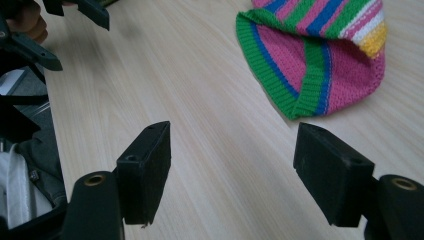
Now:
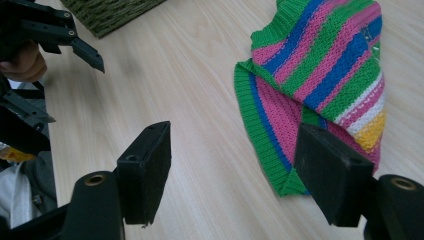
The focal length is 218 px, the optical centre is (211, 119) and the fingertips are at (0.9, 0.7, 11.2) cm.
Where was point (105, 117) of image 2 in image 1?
[107, 76]
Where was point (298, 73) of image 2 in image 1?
[298, 8]
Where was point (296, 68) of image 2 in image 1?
[297, 5]
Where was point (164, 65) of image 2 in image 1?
[165, 26]
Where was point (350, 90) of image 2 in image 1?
[351, 7]
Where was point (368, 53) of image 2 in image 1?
out of view
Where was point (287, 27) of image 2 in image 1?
out of view
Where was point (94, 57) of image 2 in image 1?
[100, 11]
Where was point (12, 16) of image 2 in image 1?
out of view
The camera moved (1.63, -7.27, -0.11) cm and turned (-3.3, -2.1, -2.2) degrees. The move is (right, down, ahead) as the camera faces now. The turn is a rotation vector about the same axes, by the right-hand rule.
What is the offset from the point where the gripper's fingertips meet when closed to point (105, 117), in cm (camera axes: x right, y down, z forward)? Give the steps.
In image 1: (107, 76)
Lens distortion: small
With the camera's turn undone = (107, 76) rotated by (3.3, 2.1, 2.2) degrees = (117, 60)
Shift in y = 60 − 117 = -57 px
Pixels from centre = 60 − 119 = -59 px
Depth = (focal length × move down − pixels from centre × move ahead) / shift = (218 × (-7.27) − (-59) × (-0.11)) / (-57) = (-1584.86 − 6.49) / (-57) = -1591.35 / (-57) = 27.9 cm
Right of the camera = (x − centre x) × depth / focal length = (105 − 211) × 27.9 / 218 = -13.6 cm
Down from the camera = (y − centre y) × depth / focal length = (117 − 119) × 27.9 / 218 = -0.3 cm
From the fingertips = (right, down, depth) − fingertips = (-13.6, -0.3, 27.9) − (0.9, 0.7, 11.2) = (-14.5, -1.0, 16.7) cm
Would the fingertips close on that exact spot? no
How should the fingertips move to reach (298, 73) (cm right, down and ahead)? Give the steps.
In image 1: (298, 8)
Lens distortion: small
With the camera's turn undone = (298, 8) rotated by (3.3, 2.1, 2.2) degrees = (315, -6)
Shift in y = -6 − 73 = -79 px
Pixels from centre = -6 − 119 = -125 px
Depth = (focal length × move down − pixels from centre × move ahead) / shift = (218 × (-7.27) − (-125) × (-0.11)) / (-79) = (-1584.86 − 13.75) / (-79) = -1598.61 / (-79) = 20.2 cm
Right of the camera = (x − centre x) × depth / focal length = (298 − 211) × 20.2 / 218 = 8.1 cm
Down from the camera = (y − centre y) × depth / focal length = (73 − 119) × 20.2 / 218 = -4.3 cm
From the fingertips = (right, down, depth) − fingertips = (8.1, -4.3, 20.2) − (0.9, 0.7, 11.2) = (7.2, -5.0, 9.0) cm
Would the fingertips close on that exact spot? no
